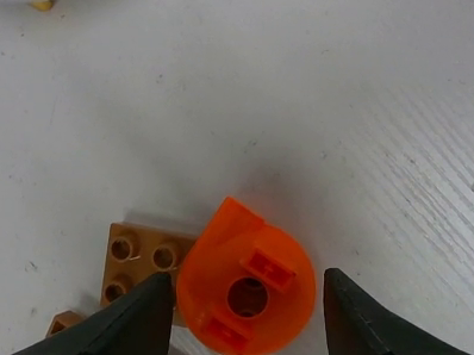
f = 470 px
> The round orange lego width?
The round orange lego has a width of 4.5 cm.
> What depth would a depth sensor at the camera report for the round orange lego?
The photo places the round orange lego at a depth of 15.3 cm.
